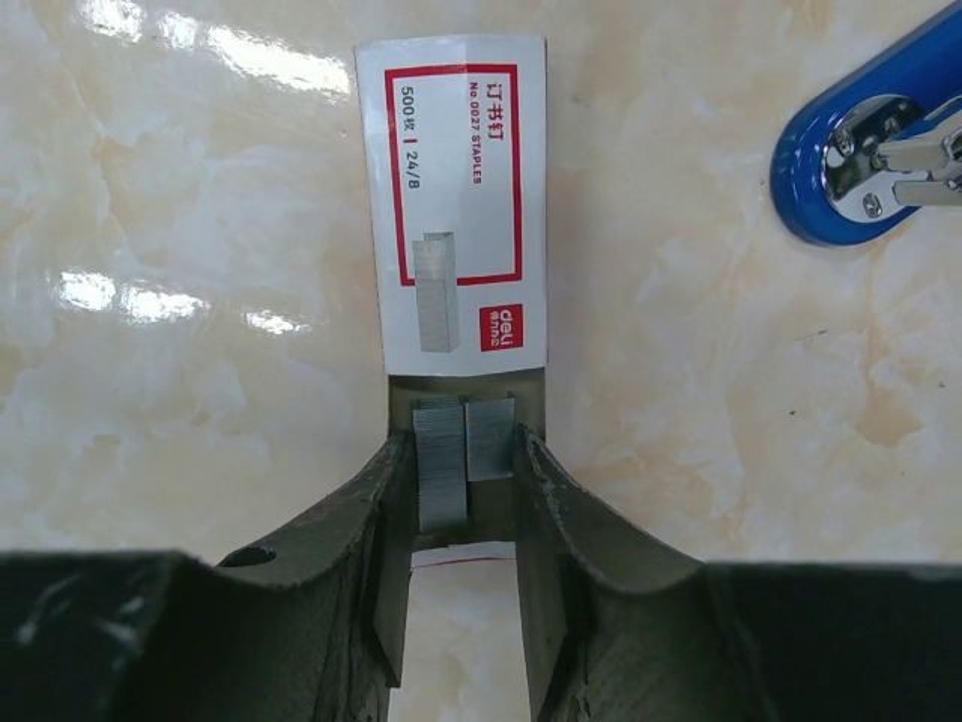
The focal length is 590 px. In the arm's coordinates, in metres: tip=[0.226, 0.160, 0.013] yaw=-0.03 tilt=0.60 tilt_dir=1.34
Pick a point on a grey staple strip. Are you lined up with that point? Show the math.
Grey staple strip: pixel (436, 274)
Spot straight below the gripper: (466, 445)
Error right in the picture ≈ -0.008 m
Error up in the picture ≈ 0.045 m
Picture right, in the arm's axes = (cos(yaw), sin(yaw)) = (cos(-0.03), sin(-0.03)) = (1.000, -0.030)
Picture up, in the arm's axes = (-sin(yaw), cos(yaw)) = (0.030, 1.000)
Move = error right × picture right + error up × picture up = -0.008 × (1.000, -0.030) + 0.045 × (0.030, 1.000) = (-0.007, 0.045) m
New position = tip + move = (0.226, 0.160) + (-0.007, 0.045) = (0.219, 0.205) m
Distance to move = √((-0.007)² + 0.045²) = 0.046 m
Lined up (within 0.02 m)? 0.046 ≥ 0.02, so no
